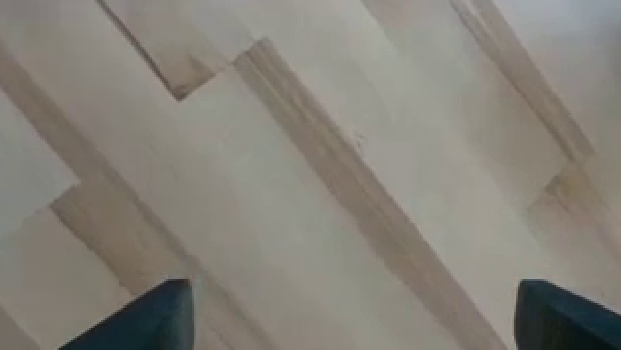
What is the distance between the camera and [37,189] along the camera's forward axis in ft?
0.695

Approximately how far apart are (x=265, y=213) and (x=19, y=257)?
0.084 m

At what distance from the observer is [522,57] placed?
0.301 m

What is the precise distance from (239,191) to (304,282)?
41mm

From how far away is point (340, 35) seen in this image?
265mm

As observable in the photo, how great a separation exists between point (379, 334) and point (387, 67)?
0.107 m

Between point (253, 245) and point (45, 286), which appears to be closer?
point (45, 286)

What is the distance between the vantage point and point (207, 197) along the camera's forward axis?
23.4cm

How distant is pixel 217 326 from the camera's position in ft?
0.750

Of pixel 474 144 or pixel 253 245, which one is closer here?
pixel 253 245

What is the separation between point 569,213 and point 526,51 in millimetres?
76

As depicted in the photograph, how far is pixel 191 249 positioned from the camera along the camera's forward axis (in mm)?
229

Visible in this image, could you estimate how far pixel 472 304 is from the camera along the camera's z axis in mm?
272

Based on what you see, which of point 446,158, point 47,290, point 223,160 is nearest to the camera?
point 47,290

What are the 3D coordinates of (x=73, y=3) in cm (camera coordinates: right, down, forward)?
(-8.0, -5.8, 22.5)

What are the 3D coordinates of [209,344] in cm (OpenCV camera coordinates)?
(-3.5, 5.9, 22.7)

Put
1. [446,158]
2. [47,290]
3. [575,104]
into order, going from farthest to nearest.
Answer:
[575,104] > [446,158] > [47,290]

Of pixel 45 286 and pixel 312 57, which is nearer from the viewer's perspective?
pixel 45 286

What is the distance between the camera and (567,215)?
0.981ft

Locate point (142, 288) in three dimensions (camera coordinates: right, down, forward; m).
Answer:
(-0.056, 0.038, 0.220)

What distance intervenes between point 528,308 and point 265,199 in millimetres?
149

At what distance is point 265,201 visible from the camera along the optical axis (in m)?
0.242

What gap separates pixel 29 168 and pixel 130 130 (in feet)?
0.115
